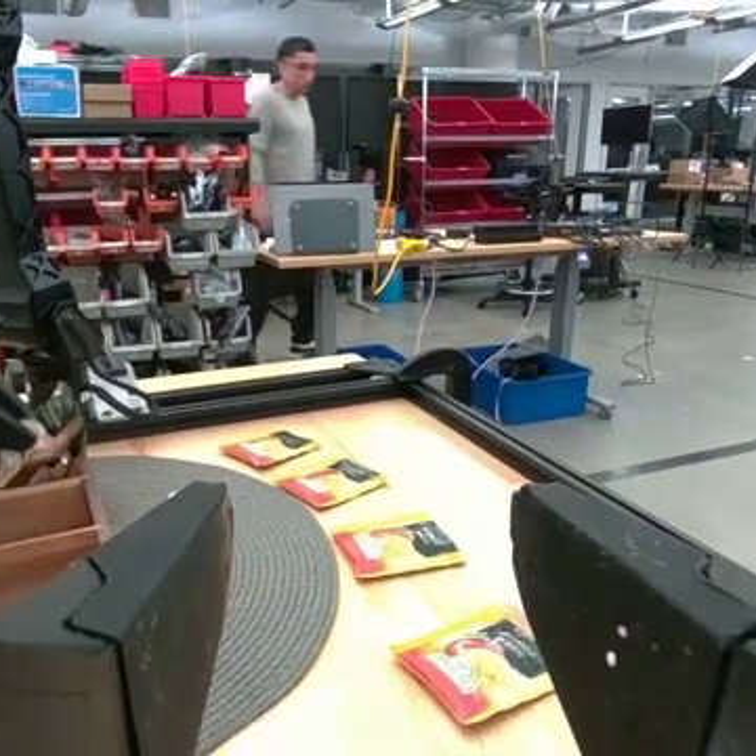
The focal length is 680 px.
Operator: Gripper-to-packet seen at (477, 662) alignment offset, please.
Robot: Slide 8.0 cm right and 21.0 cm down.
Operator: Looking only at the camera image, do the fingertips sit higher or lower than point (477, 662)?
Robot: The fingertips are higher in the camera image.
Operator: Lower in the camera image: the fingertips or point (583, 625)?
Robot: Point (583, 625) is lower in the camera image.
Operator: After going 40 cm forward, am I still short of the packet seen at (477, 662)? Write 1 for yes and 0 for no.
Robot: 0
